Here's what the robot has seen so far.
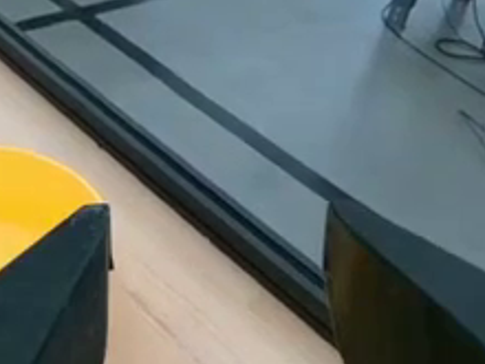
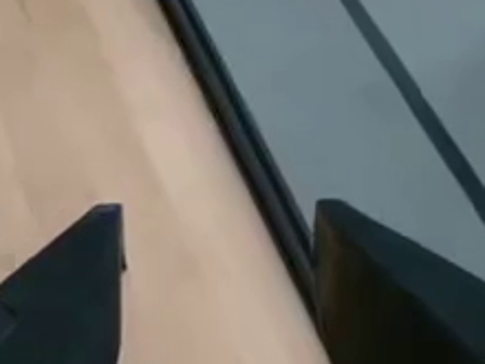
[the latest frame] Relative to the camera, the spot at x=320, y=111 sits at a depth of 1.89 m.
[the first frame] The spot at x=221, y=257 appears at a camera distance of 0.41 m.
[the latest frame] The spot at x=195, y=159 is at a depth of 0.54 m.
